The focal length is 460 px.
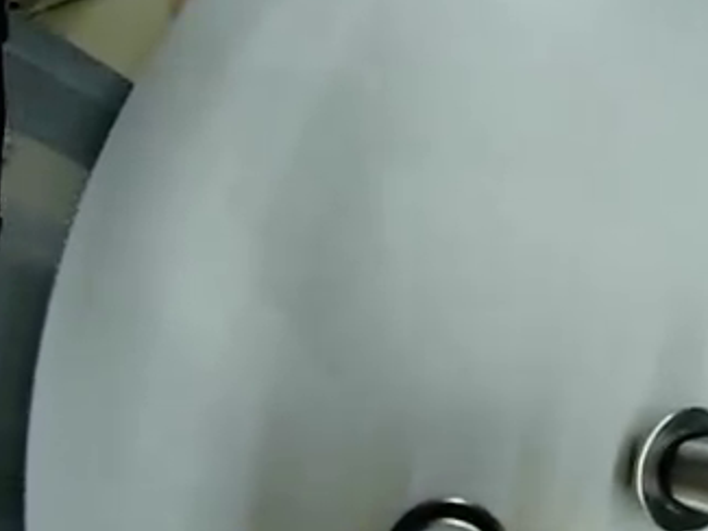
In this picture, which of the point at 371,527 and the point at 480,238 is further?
the point at 480,238

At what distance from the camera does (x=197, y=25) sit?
19.8 cm

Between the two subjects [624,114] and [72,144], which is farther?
[72,144]

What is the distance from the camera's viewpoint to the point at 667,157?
13.5 centimetres

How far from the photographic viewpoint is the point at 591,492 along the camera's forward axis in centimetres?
10.6

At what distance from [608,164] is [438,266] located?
0.07m

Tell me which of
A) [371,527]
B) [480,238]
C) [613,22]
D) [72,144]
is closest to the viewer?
[371,527]

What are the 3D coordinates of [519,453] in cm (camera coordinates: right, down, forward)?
(4.5, 5.2, 11.4)

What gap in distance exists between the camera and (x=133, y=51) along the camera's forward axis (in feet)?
0.66

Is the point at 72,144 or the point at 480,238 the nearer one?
the point at 480,238

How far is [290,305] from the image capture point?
0.461 feet

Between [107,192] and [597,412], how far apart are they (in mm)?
196

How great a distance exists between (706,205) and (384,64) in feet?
0.42

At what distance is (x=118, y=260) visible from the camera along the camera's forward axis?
160mm

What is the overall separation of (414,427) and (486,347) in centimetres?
3.1

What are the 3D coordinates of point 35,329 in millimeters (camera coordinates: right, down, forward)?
(-139, 19, 164)

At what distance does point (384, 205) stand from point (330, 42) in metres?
0.08

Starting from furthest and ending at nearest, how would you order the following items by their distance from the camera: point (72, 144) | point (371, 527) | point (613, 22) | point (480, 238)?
point (72, 144) → point (613, 22) → point (480, 238) → point (371, 527)

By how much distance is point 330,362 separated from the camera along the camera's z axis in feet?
0.43

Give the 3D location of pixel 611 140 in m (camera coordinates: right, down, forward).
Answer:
(0.086, -0.048, 0.140)

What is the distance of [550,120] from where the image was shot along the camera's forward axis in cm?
14.6

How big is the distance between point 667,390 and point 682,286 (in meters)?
0.04

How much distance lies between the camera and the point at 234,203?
156 millimetres
